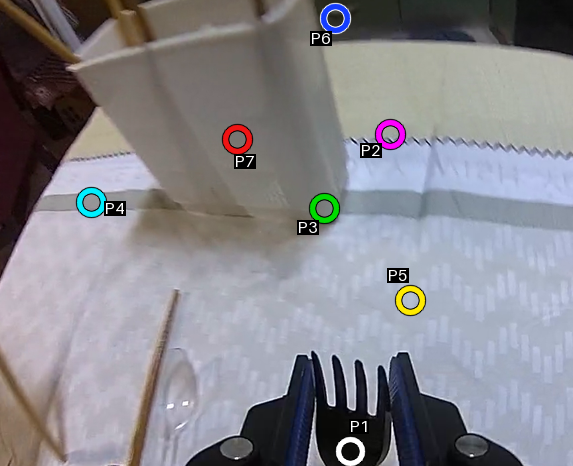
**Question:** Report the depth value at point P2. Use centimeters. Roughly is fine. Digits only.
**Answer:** 32

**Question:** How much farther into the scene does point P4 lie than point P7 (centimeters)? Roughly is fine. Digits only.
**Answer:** 16

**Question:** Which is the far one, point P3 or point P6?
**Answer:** point P6

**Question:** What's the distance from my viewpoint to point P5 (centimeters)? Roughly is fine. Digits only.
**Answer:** 24

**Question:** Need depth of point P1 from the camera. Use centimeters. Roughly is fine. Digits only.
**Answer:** 12

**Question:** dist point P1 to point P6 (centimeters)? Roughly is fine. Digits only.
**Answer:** 179

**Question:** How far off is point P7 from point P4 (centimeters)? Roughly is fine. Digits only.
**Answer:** 24

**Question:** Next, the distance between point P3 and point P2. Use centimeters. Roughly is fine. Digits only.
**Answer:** 10

